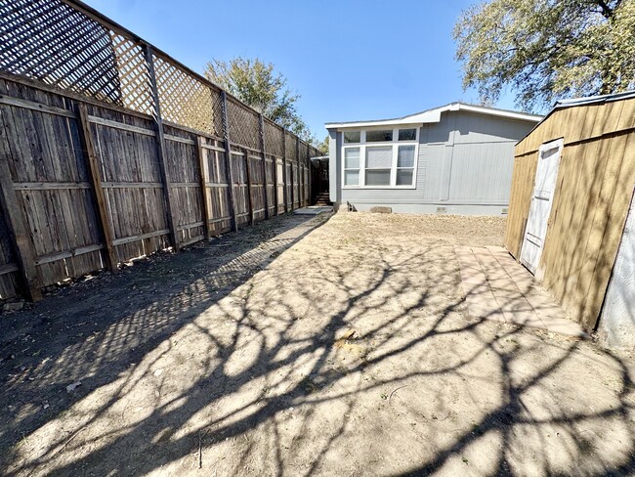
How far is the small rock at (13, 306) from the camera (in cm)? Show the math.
Opposite edges: (2, 307), (23, 305)
True span ≈ 21.7 cm
Apparent span = sqrt((23 - 2)^2 + (307 - 305)^2) = 21 px
Focal length ≈ 270 px
Distance = focal length * true span / apparent span = 270 * 21.7 / 21 = 279.0 cm
